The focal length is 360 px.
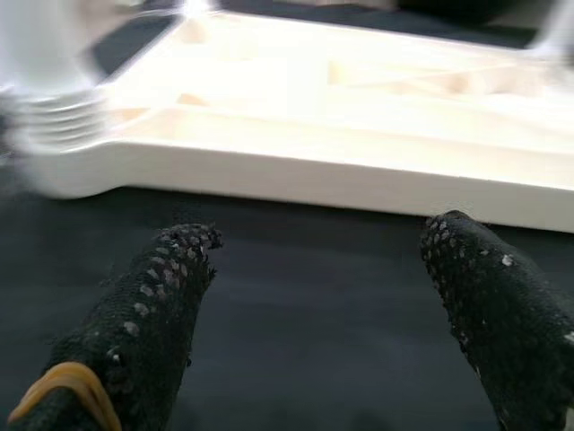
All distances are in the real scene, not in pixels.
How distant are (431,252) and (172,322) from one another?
67 millimetres

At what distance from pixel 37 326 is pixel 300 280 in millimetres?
134

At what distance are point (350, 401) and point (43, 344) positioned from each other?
14.4 cm

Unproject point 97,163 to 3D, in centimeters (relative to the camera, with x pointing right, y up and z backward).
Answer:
(-11.5, 2.8, -21.7)

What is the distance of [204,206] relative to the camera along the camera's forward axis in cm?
23.8

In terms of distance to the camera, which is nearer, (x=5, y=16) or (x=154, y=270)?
(x=154, y=270)

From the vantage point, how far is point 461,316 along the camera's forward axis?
82 mm

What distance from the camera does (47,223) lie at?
22.0cm

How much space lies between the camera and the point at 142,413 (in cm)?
6.1

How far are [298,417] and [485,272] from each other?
0.12 meters

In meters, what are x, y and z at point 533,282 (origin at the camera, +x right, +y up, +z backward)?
(0.044, -0.013, -0.066)

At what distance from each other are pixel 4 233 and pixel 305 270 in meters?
0.18

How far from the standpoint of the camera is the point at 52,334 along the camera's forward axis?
17.2cm

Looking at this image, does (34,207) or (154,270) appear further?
(34,207)

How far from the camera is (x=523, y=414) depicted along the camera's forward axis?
62mm

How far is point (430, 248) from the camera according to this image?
9.7cm

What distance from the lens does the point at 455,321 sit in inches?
3.36

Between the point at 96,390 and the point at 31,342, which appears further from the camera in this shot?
the point at 31,342

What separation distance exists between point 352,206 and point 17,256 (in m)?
0.20

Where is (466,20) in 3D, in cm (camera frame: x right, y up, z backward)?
(42.3, 45.2, -85.9)

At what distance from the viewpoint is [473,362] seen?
0.255ft
